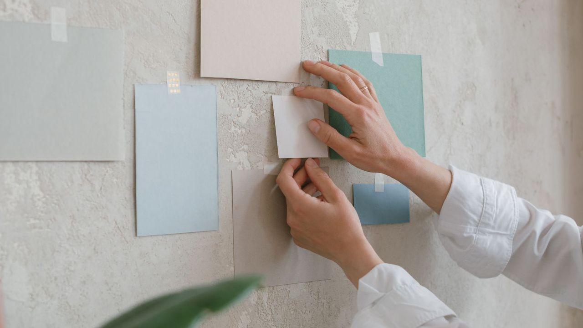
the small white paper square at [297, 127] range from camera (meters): 0.603
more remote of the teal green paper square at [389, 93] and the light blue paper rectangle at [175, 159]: teal green paper square
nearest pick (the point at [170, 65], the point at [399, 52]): point at [170, 65]
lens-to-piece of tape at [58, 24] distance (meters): 0.521
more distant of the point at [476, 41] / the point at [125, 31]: point at [476, 41]
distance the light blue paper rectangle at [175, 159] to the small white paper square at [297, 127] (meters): 0.157
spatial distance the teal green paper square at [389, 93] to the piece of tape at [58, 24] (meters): 0.417
